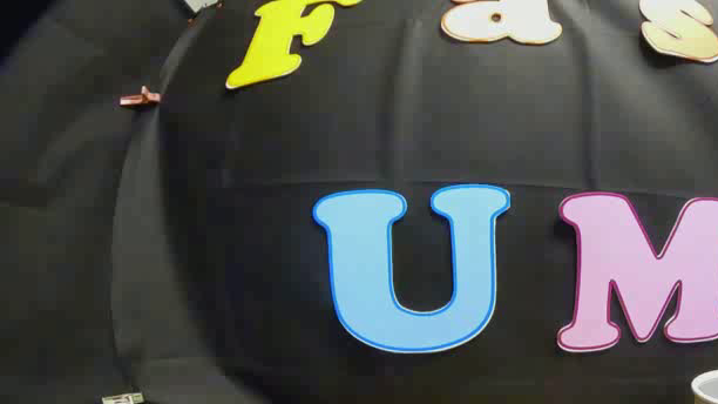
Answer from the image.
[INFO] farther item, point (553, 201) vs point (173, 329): point (173, 329)
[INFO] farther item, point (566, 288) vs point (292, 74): point (292, 74)
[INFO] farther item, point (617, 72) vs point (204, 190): point (204, 190)
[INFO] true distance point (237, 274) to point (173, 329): 21.4 cm
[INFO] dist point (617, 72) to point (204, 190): 84.4 cm
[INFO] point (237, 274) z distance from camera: 67.9 cm
